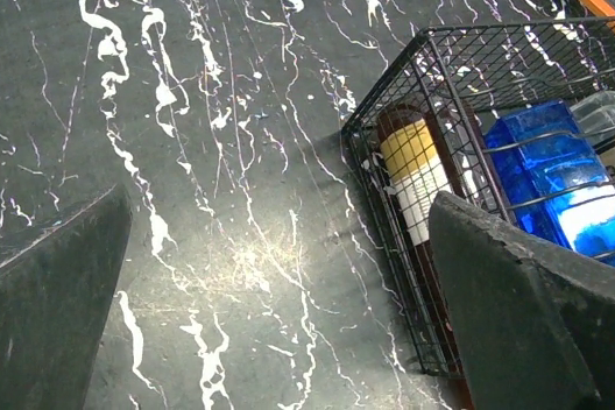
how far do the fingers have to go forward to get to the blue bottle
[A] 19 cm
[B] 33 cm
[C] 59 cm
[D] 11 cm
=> D
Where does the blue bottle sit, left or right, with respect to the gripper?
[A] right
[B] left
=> A
